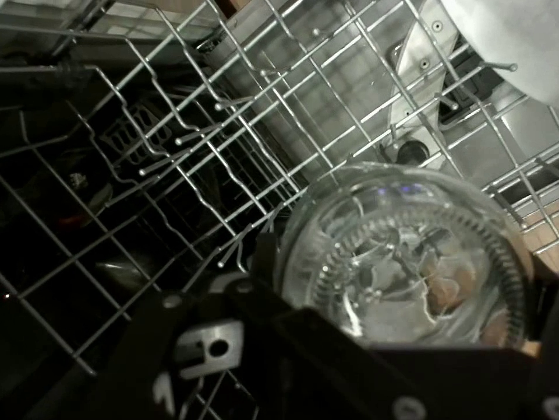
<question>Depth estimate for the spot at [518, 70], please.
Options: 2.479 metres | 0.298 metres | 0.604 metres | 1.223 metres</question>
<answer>0.298 metres</answer>
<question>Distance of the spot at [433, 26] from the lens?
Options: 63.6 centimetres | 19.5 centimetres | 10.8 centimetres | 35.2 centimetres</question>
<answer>35.2 centimetres</answer>
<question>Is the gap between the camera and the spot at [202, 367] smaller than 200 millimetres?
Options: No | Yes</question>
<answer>Yes</answer>
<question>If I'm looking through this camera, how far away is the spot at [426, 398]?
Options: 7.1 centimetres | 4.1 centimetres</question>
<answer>7.1 centimetres</answer>
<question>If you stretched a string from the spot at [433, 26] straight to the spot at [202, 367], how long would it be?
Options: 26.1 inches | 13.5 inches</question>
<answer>13.5 inches</answer>
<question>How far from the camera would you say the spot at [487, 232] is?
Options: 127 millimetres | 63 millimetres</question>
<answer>127 millimetres</answer>
